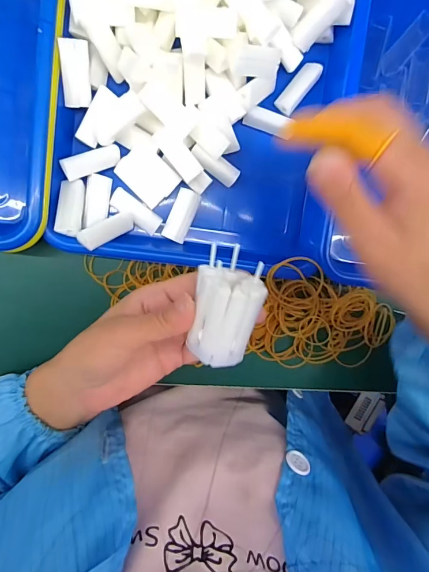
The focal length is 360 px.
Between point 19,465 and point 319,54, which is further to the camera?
point 319,54

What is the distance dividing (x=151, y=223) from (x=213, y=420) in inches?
7.01

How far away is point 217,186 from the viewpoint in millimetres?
326

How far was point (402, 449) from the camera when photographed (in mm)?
335

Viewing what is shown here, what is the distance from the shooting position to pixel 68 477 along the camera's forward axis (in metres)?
0.222

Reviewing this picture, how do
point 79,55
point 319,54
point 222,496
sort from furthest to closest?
1. point 319,54
2. point 79,55
3. point 222,496

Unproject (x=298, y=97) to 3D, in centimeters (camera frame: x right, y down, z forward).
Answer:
(7.5, -16.7, 32.4)

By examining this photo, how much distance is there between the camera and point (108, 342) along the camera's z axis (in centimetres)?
23.7

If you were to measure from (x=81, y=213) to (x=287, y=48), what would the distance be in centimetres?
22.3

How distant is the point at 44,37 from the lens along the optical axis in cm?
25.9

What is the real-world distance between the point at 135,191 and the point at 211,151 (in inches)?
2.90

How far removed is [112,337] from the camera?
239 millimetres

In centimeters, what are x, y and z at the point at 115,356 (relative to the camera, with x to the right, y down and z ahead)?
(-6.5, 4.6, 23.9)

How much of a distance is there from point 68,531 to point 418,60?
442mm

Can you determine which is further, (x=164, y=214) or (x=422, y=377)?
(x=164, y=214)

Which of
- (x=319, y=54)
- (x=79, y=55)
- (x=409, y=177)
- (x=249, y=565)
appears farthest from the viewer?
(x=319, y=54)

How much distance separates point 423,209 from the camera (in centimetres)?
19.3

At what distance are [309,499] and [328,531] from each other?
0.023 metres

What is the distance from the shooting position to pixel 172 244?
1.059 feet

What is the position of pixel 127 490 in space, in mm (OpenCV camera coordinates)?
(-54, 126, 222)

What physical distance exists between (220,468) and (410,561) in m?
0.148

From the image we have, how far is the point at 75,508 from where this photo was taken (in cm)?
20.6

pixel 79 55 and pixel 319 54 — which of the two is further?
pixel 319 54
